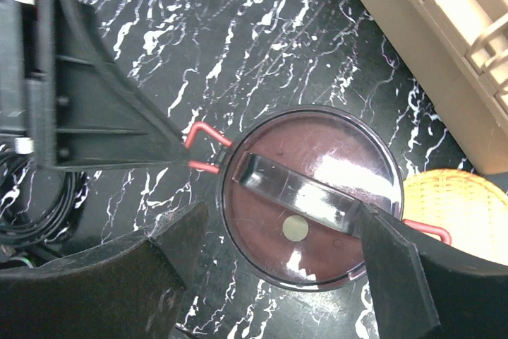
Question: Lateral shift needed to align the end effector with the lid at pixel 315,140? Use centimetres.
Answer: 2.4 right

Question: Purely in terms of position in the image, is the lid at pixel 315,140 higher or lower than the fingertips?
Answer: higher

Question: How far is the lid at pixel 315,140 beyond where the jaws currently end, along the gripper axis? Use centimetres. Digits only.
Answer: 9.1

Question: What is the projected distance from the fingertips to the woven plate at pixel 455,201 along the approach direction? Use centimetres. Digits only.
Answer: 12.8

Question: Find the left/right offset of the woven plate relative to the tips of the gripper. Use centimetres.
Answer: 20.5 right

